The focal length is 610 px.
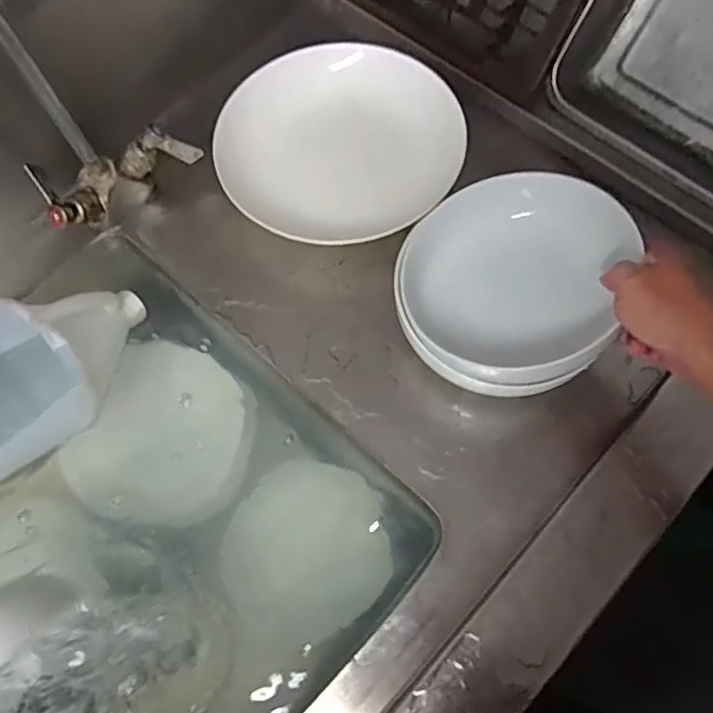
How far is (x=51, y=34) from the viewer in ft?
1.961

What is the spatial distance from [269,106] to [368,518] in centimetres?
46.5

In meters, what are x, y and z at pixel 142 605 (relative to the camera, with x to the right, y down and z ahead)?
(-0.185, 0.217, 0.517)

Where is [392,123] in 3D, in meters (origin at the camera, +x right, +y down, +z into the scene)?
(0.036, -0.230, 0.628)

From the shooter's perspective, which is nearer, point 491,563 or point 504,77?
point 491,563

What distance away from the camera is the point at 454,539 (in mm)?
523

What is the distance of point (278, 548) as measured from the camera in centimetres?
71.7

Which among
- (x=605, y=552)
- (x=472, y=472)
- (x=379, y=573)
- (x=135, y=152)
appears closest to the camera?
(x=605, y=552)

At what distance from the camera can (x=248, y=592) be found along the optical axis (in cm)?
69.4

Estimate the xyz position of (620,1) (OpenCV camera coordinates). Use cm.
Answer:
(26.4, -35.2, 63.5)

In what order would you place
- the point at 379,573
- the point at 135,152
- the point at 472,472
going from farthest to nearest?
the point at 379,573 → the point at 135,152 → the point at 472,472

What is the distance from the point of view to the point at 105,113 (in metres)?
0.683

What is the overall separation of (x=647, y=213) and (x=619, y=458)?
273mm

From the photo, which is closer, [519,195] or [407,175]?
[519,195]

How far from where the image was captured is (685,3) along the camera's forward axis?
0.619 metres

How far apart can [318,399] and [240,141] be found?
27.6 cm

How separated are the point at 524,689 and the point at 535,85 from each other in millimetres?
570

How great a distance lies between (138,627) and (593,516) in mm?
392

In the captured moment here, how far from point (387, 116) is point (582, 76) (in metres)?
0.220

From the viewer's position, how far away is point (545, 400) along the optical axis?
0.580m

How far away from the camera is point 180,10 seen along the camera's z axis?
0.693m

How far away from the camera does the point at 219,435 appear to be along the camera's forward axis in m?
0.719

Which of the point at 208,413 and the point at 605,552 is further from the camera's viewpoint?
the point at 208,413
